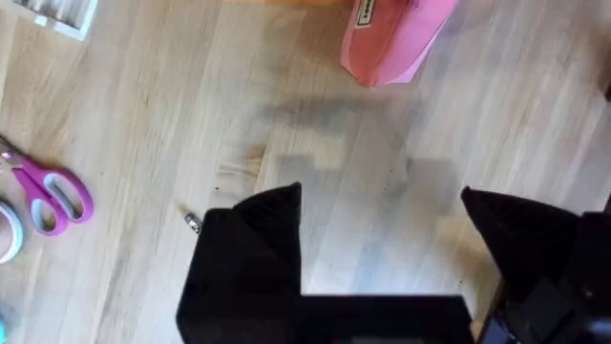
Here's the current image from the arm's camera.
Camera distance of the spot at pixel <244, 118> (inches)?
15.3 in
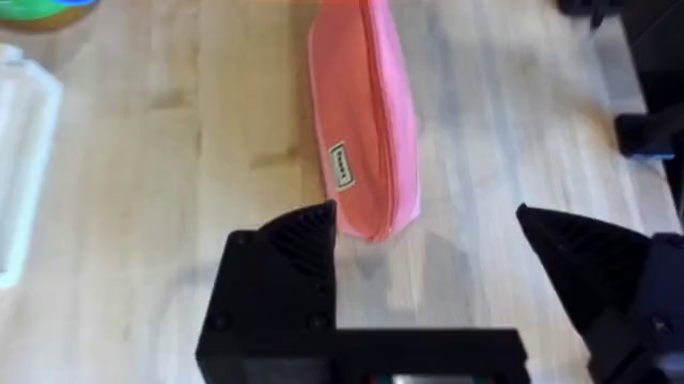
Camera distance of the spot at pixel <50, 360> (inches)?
12.1 in
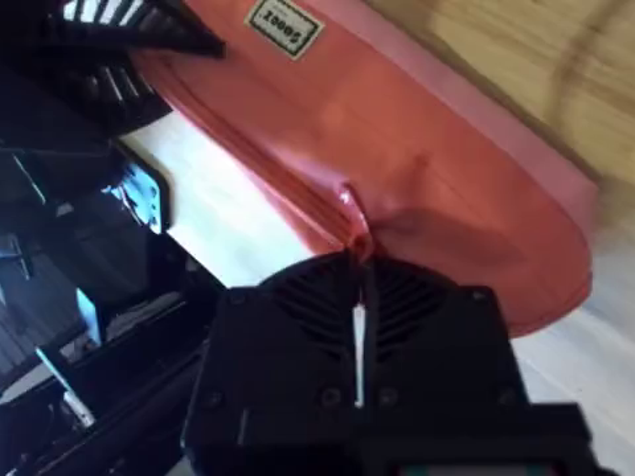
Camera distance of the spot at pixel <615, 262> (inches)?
8.2 in
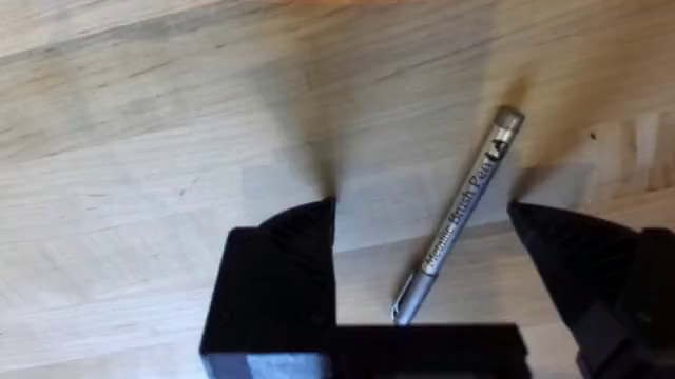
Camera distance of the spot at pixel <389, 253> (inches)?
8.8 in
